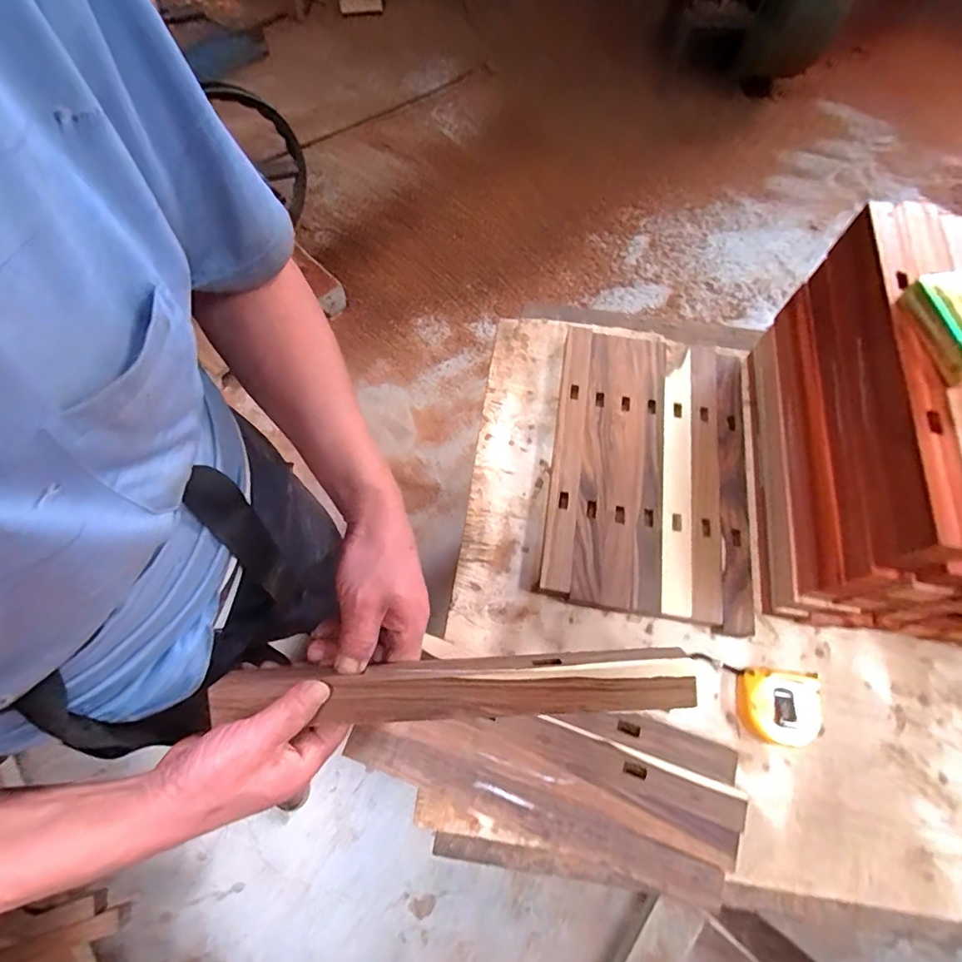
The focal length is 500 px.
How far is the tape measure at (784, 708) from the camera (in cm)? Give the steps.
Edges: (735, 708), (822, 708)
Real size ≈ 8.1 cm
Size in pixels = 822 - 735 = 87 px
Distance from the camera = focal length × real size / size in pixels = 500 × 8.1 / 87 = 46.6 cm
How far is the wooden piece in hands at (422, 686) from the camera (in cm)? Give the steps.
Edges: (210, 698), (696, 676)
Real size ≈ 33.5 cm
Size in pixels = √((696 - 210)² + (698 - 676)²) = 486 px
Distance from the camera = focal length × real size / size in pixels = 500 × 33.5 / 486 = 34.5 cm
